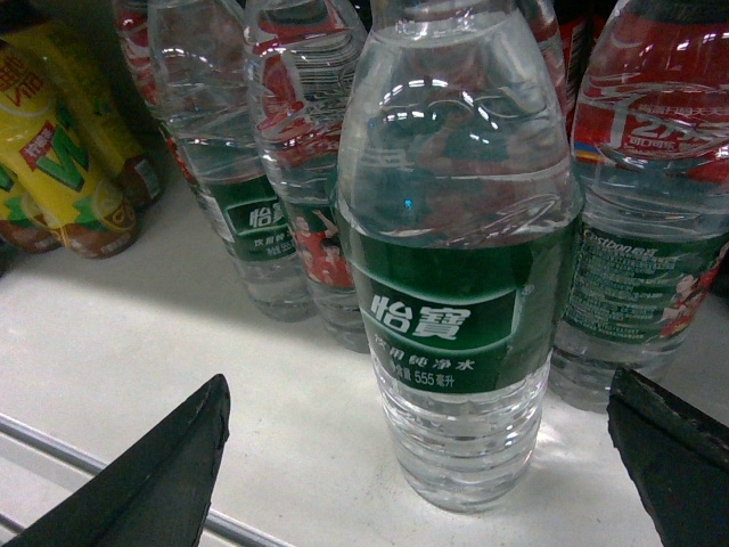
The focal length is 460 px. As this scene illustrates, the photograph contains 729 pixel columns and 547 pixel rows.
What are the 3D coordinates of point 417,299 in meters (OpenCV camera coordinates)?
(0.010, 0.003, 0.105)

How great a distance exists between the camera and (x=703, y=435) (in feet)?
0.244

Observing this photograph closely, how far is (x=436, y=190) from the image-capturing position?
9.5 cm

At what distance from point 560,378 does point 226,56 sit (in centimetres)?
22.3

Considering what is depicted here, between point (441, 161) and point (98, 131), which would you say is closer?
point (441, 161)

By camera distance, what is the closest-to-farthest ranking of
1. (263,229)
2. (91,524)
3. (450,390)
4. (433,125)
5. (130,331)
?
(91,524) < (433,125) < (450,390) < (263,229) < (130,331)

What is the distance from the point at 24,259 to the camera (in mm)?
427

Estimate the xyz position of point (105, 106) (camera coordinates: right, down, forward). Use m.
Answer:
(-0.234, -0.156, 0.394)

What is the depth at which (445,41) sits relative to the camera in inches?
3.40

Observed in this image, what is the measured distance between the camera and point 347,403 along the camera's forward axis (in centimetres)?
26.1

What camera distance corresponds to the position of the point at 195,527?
85mm

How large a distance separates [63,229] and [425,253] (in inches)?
15.31

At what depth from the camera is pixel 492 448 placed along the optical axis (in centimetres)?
15.9

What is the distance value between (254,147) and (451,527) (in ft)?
0.665

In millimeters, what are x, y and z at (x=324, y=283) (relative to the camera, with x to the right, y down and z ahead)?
(-26, 0, 243)

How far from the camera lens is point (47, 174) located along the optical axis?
1.131 feet

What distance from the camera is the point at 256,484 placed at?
23.6cm

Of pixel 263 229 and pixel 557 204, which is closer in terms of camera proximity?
pixel 557 204

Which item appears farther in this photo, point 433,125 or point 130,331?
point 130,331

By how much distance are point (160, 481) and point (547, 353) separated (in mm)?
105

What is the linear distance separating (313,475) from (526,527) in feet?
0.343

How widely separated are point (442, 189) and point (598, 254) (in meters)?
0.102

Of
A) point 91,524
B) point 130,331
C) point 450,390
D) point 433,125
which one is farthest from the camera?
point 130,331
